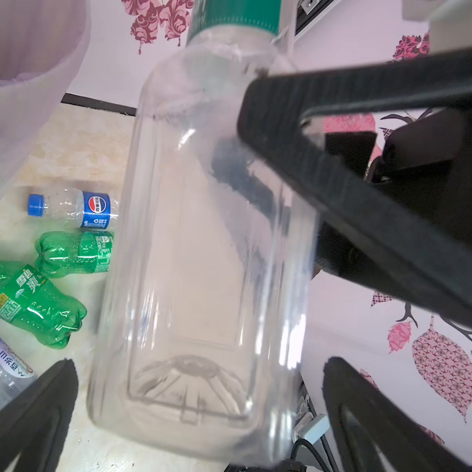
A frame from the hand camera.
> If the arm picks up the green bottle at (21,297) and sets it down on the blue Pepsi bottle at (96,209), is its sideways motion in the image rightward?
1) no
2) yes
2)
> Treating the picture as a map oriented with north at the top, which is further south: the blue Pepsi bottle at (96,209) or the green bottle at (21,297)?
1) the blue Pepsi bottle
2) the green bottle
2)
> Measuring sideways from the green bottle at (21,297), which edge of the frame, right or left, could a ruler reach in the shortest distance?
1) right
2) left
2)
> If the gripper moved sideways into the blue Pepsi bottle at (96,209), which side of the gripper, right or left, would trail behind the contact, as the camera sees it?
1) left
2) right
2)
